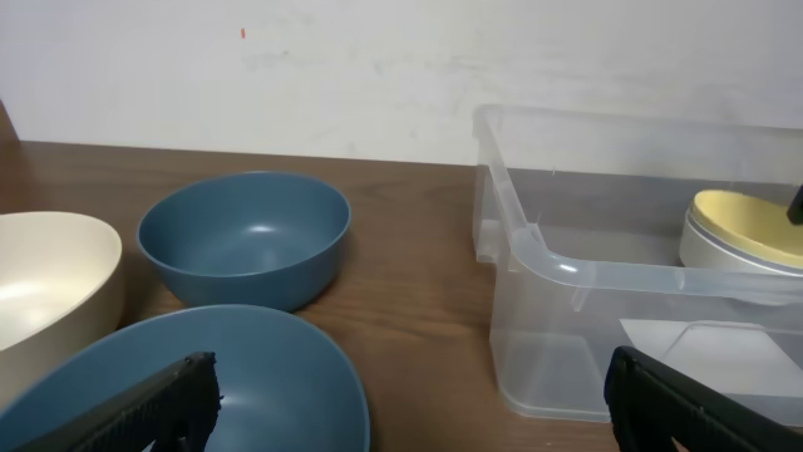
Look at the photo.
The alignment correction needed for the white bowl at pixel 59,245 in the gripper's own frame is 284mm left and 88mm down.
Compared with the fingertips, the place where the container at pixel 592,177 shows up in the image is higher.
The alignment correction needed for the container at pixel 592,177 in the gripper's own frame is 204mm right and 73mm down.
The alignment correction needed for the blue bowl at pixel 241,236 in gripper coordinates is 160mm left and 113mm down.
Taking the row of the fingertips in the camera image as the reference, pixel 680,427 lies below it.
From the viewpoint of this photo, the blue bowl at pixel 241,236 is 401mm away.
